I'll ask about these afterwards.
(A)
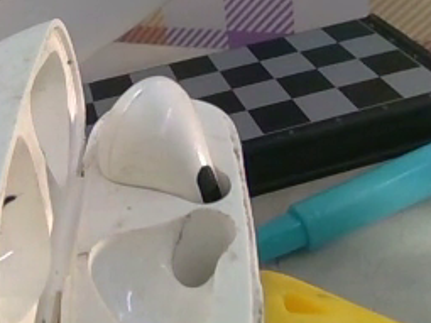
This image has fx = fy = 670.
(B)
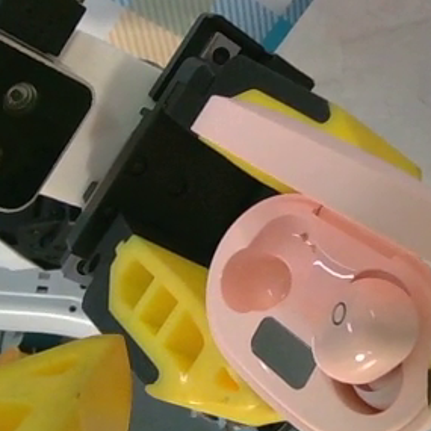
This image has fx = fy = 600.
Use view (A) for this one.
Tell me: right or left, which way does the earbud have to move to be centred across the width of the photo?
right
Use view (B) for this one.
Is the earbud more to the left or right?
right
